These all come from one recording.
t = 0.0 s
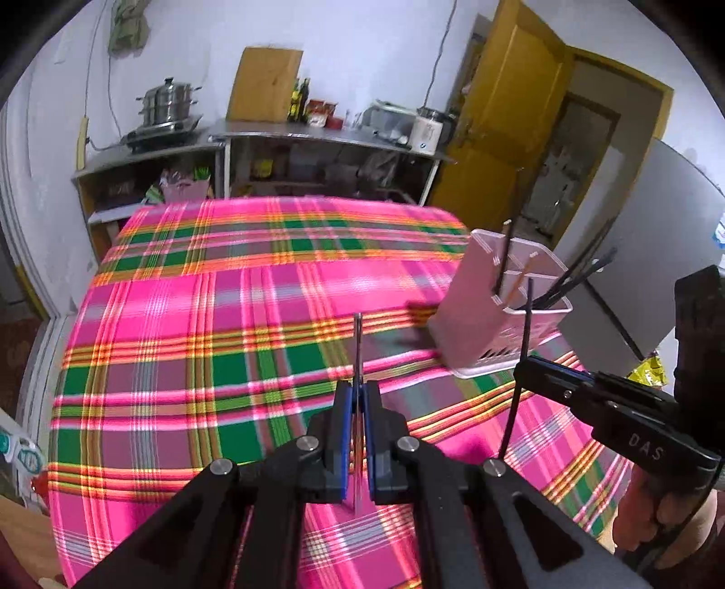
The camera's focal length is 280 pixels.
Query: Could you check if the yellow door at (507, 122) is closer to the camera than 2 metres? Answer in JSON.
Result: {"result": true}
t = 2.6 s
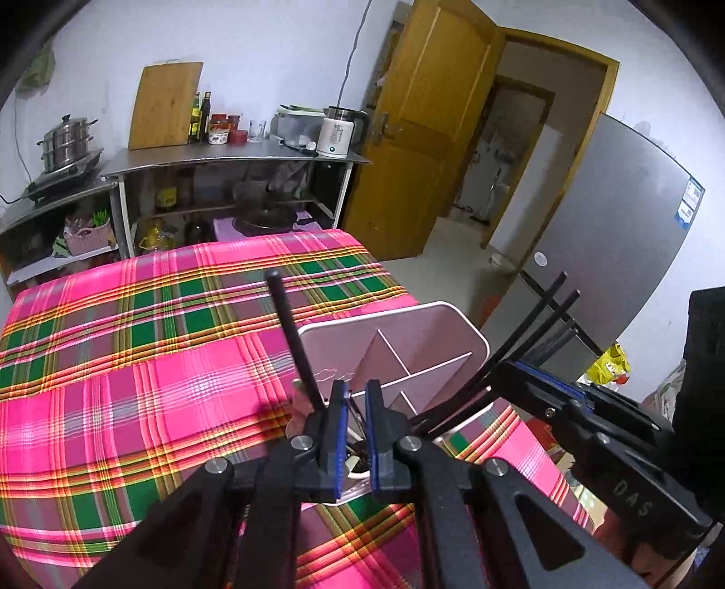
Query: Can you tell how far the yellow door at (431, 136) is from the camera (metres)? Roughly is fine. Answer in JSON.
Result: {"result_m": 1.4}
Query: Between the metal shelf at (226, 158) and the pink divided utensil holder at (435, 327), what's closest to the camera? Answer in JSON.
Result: {"result": "pink divided utensil holder"}
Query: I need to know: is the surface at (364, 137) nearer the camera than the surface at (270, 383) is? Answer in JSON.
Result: {"result": false}
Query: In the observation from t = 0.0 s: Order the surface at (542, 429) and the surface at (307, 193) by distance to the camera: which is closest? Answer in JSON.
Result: {"result": "surface at (542, 429)"}
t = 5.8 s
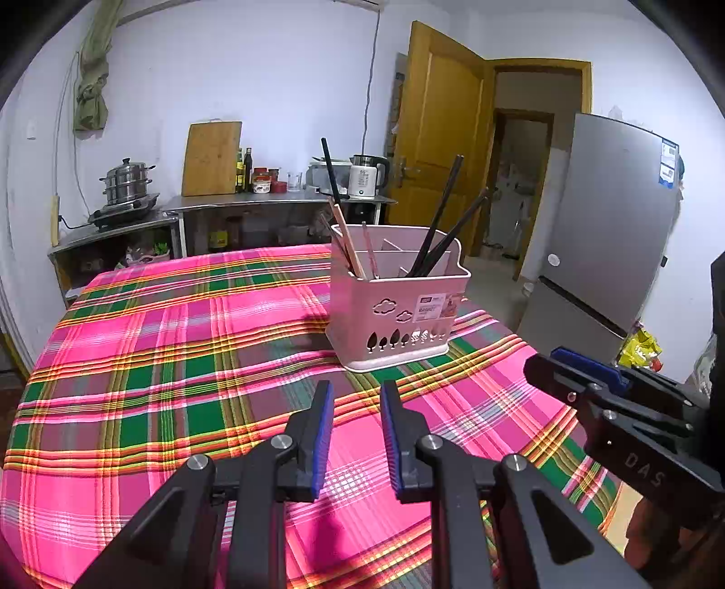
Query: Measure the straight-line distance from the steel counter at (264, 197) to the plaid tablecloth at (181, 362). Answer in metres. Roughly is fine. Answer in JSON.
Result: {"result_m": 1.1}
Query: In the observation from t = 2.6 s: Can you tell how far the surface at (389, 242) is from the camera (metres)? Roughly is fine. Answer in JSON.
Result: {"result_m": 1.9}
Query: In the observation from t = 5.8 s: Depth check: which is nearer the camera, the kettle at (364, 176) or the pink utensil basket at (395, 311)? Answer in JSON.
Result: {"result": "pink utensil basket"}
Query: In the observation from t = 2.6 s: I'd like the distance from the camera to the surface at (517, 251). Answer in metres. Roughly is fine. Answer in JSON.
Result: {"result_m": 2.6}
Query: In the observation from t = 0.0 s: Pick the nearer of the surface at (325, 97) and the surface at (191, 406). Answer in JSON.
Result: {"result": "surface at (191, 406)"}
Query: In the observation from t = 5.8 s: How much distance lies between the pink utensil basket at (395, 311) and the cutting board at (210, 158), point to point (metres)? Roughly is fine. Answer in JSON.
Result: {"result_m": 1.5}
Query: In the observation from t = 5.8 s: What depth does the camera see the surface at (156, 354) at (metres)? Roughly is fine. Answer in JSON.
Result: {"result_m": 0.3}
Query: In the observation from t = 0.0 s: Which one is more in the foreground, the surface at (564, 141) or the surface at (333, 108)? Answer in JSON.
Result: {"result": "surface at (333, 108)"}
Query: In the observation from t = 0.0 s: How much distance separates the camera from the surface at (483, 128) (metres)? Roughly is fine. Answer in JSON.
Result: {"result_m": 1.2}
